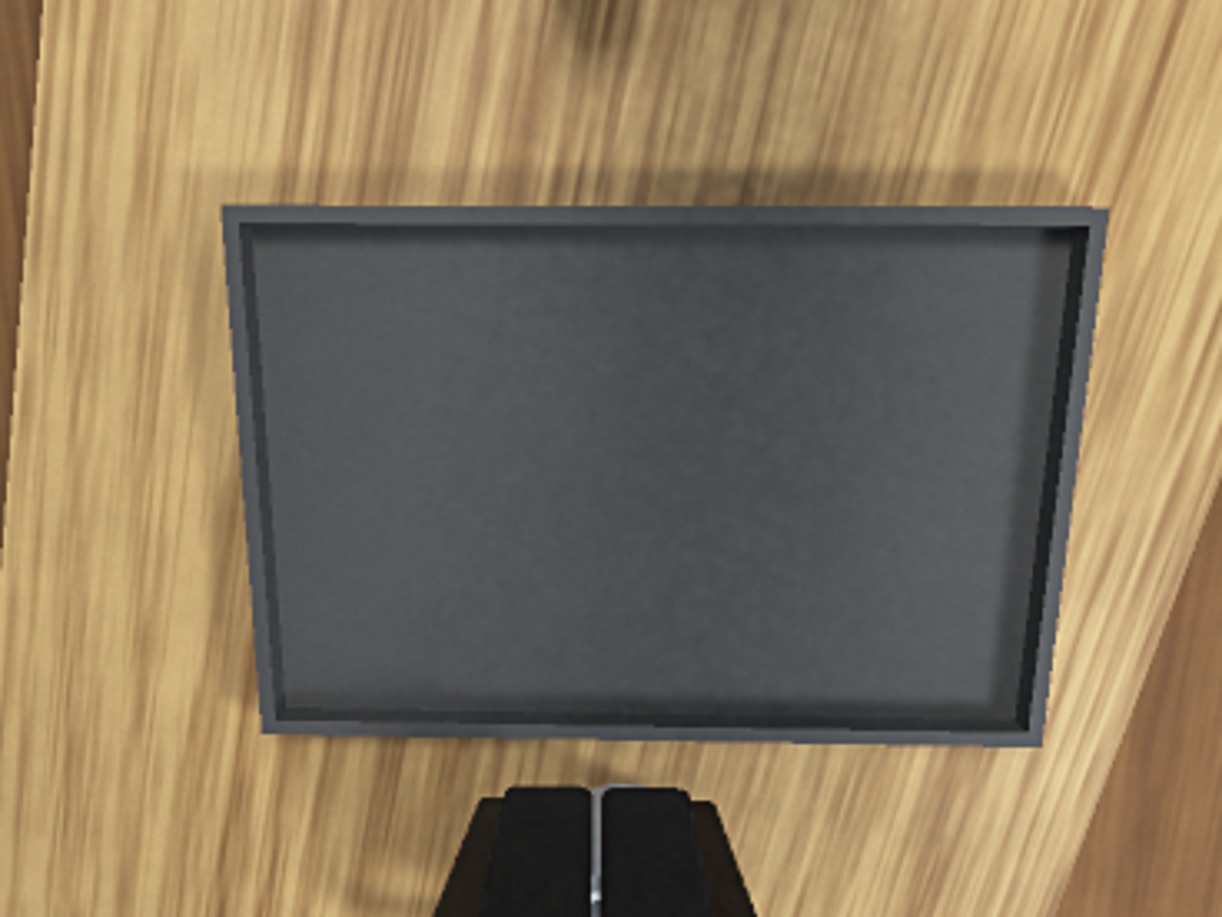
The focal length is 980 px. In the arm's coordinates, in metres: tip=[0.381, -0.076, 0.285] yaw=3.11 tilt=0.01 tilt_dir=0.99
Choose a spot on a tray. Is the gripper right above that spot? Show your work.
Tray: pixel (659, 466)
Where the gripper would land: (607, 456)
Gap right in the image ≈ 0.020 m
Gap up in the image ≈ -0.003 m
Image right, in the arm's axes = (cos(yaw), sin(yaw)) = (cos(3.11), sin(3.11)) = (-1.000, 0.032)
Image up, in the arm's axes = (-sin(yaw), cos(yaw)) = (-0.032, -1.000)
Move = gap right · image right + gap up · image up = 0.020 · (-1.000, 0.032) + (-0.003) · (-0.032, -1.000) = (-0.020, 0.004) m
Target = tip + move = (0.381, -0.076) + (-0.020, 0.004) = (0.361, -0.072) m
Length of the move = √((-0.020)² + 0.004²) = 0.02040 m
Lined up (within 0.02 m)? 0.02040 ≥ 0.02, so no
